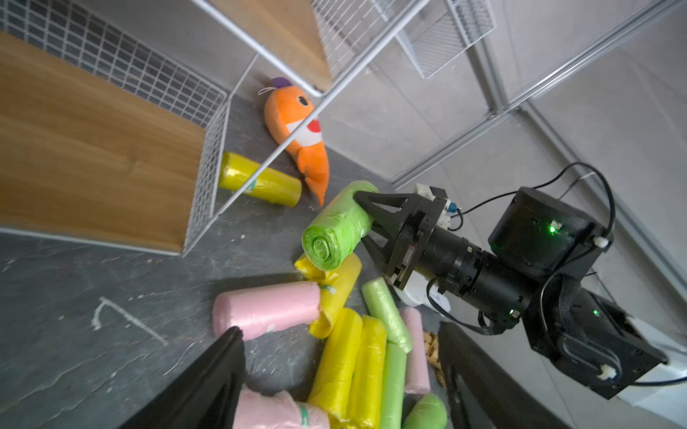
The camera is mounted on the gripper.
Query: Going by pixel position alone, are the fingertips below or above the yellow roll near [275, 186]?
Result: below
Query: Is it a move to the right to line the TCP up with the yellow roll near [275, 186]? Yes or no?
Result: no
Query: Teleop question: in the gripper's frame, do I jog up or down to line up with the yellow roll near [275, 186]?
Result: down
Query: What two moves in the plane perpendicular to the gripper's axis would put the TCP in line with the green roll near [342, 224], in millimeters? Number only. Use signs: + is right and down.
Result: -1, 36
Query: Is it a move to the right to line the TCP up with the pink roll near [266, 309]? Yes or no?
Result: no
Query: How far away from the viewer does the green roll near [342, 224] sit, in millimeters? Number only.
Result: 239
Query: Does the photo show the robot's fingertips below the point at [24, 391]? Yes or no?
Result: no
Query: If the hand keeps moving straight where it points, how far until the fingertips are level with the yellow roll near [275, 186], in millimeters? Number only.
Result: 296
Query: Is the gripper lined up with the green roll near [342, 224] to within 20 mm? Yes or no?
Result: no
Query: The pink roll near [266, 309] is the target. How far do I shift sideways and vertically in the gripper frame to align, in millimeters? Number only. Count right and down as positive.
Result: -89, 137
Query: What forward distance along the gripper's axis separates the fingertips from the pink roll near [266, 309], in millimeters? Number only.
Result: 134
